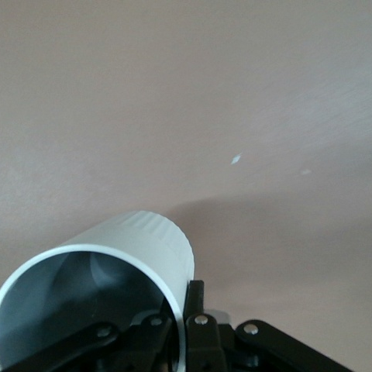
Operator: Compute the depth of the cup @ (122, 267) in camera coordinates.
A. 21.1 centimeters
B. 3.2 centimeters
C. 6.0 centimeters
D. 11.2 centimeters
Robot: A
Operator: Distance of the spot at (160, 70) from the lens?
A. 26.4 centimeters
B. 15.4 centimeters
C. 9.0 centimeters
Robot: A
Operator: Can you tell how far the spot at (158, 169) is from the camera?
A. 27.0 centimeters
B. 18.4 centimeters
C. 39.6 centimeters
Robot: A
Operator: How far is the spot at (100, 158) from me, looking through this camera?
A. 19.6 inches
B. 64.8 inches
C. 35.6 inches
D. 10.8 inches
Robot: D
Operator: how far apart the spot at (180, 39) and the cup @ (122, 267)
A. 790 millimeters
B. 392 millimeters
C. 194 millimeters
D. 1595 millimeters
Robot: C
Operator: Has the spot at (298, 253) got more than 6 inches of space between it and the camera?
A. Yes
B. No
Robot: A
